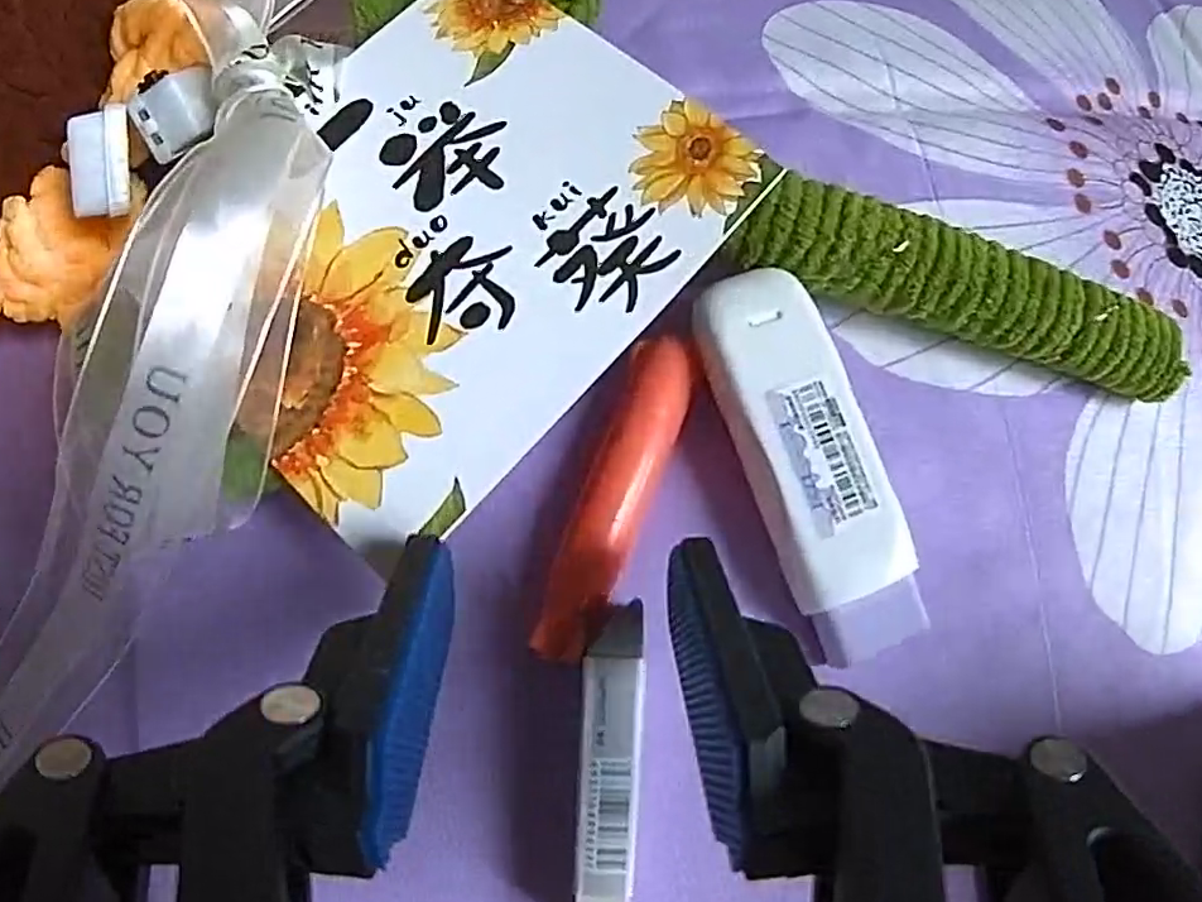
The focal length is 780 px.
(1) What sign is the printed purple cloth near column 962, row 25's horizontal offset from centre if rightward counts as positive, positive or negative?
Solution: positive
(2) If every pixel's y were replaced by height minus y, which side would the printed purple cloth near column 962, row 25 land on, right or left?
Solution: right
